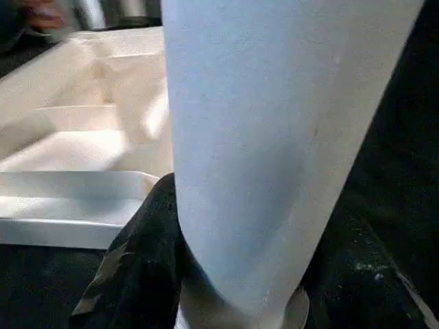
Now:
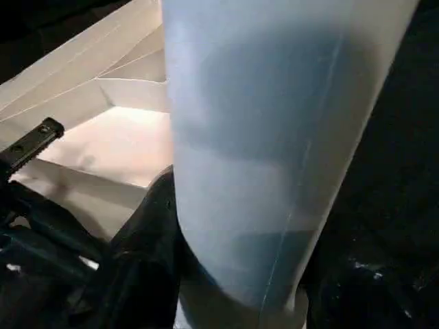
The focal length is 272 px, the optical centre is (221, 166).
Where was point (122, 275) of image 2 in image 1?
on the gripper
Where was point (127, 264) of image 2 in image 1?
on the gripper
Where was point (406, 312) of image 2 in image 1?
on the gripper
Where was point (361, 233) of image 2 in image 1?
on the gripper
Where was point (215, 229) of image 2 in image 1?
moved
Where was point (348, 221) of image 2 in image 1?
on the gripper
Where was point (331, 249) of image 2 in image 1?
on the gripper
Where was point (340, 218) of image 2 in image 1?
on the gripper
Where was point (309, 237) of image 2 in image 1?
on the gripper
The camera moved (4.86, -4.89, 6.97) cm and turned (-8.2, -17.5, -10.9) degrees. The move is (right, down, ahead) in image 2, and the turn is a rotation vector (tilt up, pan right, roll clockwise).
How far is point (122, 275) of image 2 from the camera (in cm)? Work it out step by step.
Same point in image 1: it moves with the camera, so can't triangulate
Estimated depth: about 5.6 cm
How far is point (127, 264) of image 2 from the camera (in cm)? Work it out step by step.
Same point in image 1: it moves with the camera, so can't triangulate
Estimated depth: about 5.8 cm
